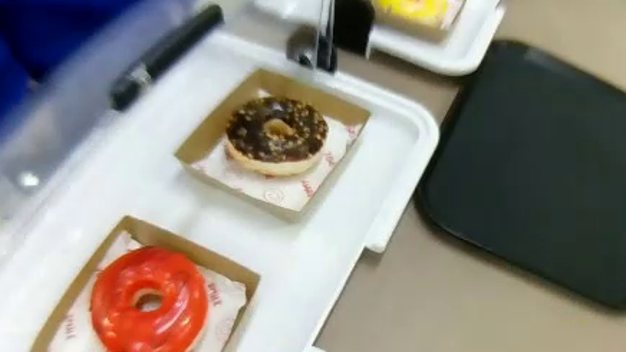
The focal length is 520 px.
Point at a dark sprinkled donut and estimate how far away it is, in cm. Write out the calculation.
Pixel: (272, 130)
Edge pixels: (227, 129), (326, 129)
Size in the image = 326 - 227 = 99 px
Real size ≈ 9.0 cm
Distance = focal length * real size / size in the image = 520 * 9.0 / 99 = 47.3 cm
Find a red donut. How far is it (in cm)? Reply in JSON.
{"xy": [137, 332], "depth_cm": 33.7}
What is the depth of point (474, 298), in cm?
43.3
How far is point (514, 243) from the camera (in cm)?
47.0
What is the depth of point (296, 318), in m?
0.39
